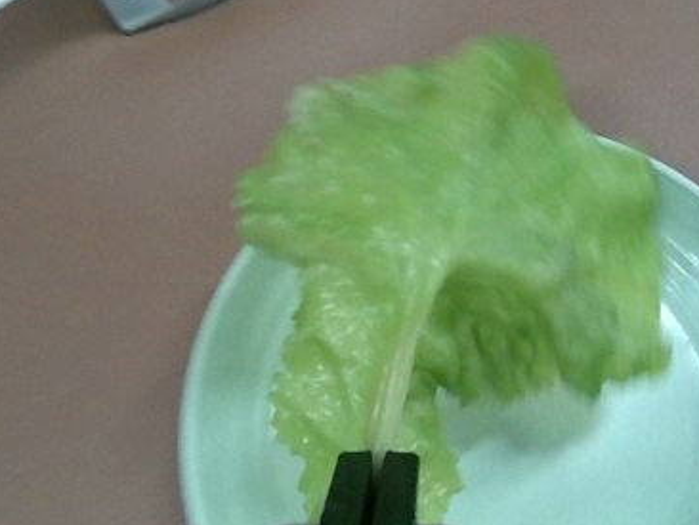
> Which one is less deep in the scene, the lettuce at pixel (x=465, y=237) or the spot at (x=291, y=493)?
It looks like the lettuce at pixel (x=465, y=237) is nearer.
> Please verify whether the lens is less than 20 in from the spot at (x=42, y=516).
Yes.
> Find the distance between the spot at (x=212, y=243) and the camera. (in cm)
Around 27.4 cm.
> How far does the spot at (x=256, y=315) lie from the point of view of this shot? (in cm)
The camera is 24.4 cm from the spot at (x=256, y=315).
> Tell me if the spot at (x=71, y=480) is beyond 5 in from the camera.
Yes.
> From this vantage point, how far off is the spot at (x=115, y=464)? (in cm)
24.9 cm, roughly.
